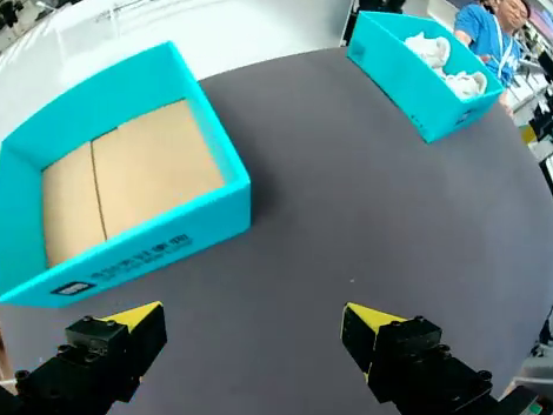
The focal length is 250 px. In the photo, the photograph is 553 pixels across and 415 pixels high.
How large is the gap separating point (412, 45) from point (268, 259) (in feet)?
1.98

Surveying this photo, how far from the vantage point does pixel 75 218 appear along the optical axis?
321mm

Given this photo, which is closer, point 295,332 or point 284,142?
point 295,332

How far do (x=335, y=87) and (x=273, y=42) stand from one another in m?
0.79

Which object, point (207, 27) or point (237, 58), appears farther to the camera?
point (237, 58)

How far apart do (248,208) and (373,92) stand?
0.42 m

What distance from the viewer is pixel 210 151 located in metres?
0.38

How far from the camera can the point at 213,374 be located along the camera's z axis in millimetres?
276

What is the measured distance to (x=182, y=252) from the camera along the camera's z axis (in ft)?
0.99

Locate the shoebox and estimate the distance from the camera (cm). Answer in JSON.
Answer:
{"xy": [424, 72], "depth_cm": 36.3}

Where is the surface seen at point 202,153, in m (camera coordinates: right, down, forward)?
(-0.118, -0.089, 0.386)

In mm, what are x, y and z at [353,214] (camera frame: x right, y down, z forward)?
(121, 11, 378)

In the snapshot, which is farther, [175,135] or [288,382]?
[175,135]

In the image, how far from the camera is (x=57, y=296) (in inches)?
8.59

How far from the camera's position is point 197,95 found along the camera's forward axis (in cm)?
26.4

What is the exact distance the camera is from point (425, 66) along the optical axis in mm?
353

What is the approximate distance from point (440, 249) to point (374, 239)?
0.471 feet

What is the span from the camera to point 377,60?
0.46m
